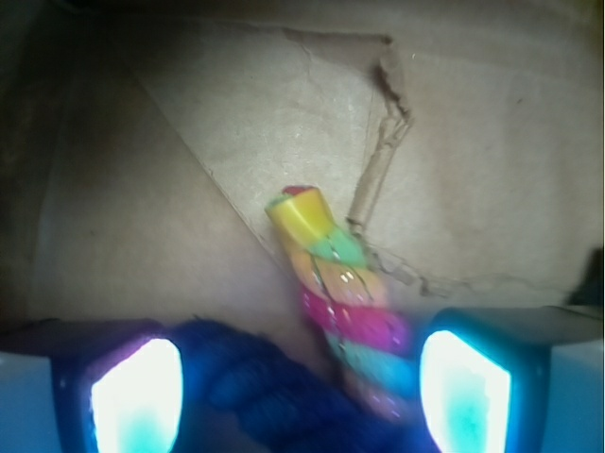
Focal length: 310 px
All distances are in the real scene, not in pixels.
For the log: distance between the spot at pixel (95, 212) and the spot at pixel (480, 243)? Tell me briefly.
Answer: It's about 12.6cm.
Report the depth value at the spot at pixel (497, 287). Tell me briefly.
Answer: Approximately 9.4cm.
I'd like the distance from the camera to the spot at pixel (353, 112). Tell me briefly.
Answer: Estimated at 10.3cm.
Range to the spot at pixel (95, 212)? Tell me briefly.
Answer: Roughly 10.1cm.
